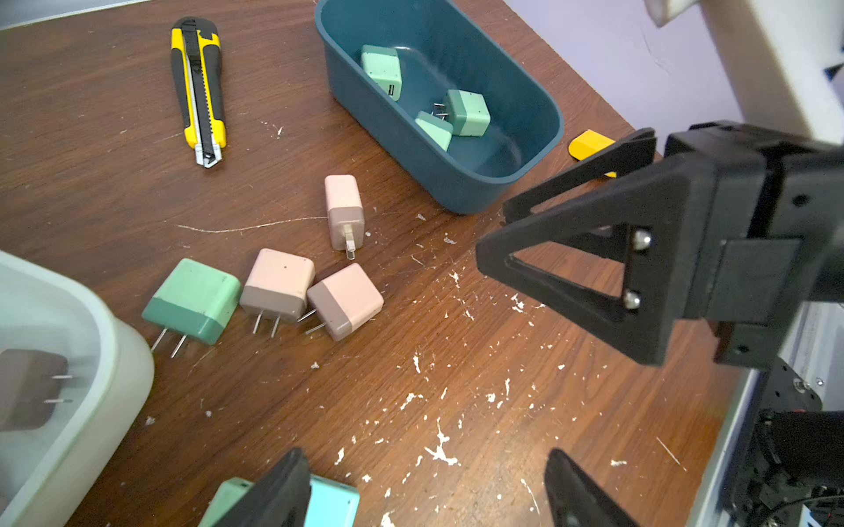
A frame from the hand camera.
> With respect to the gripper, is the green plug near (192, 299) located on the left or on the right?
left
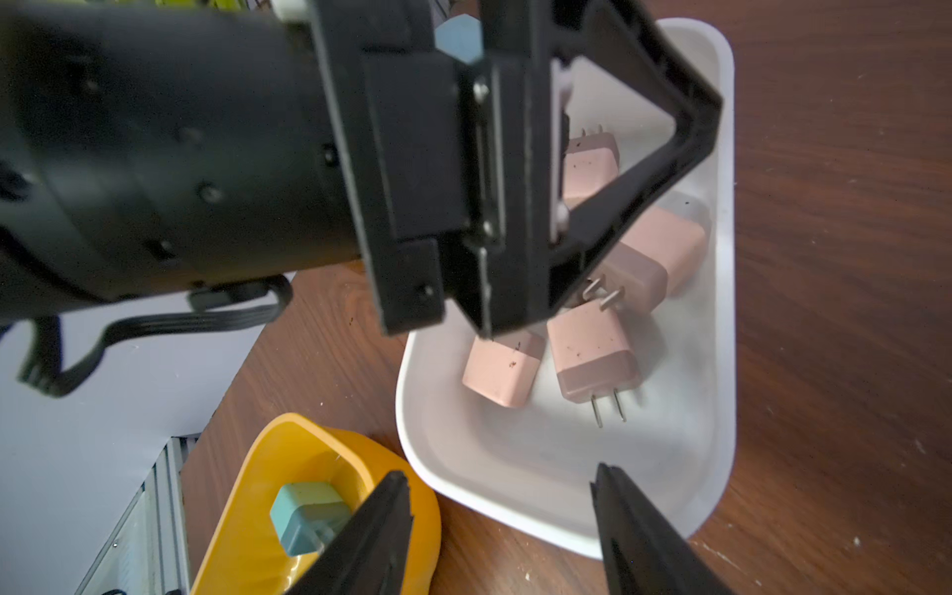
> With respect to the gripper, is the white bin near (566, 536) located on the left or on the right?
right
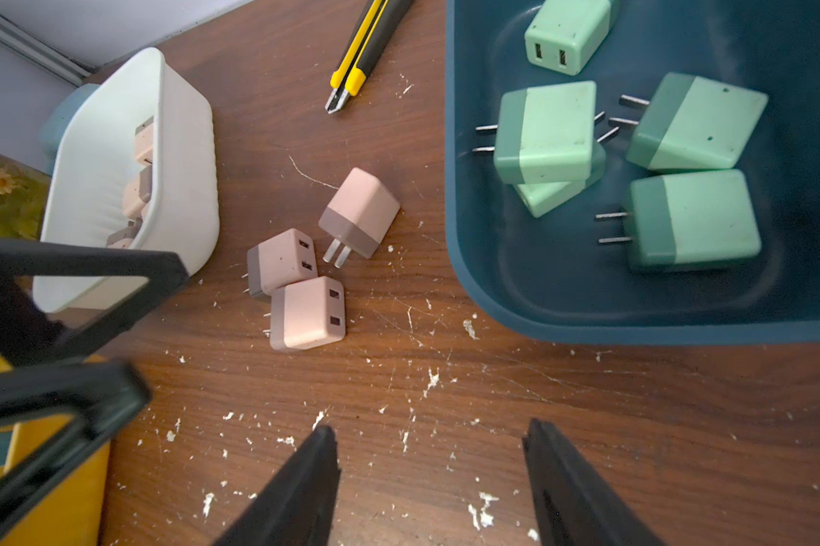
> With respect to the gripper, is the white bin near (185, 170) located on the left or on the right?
left
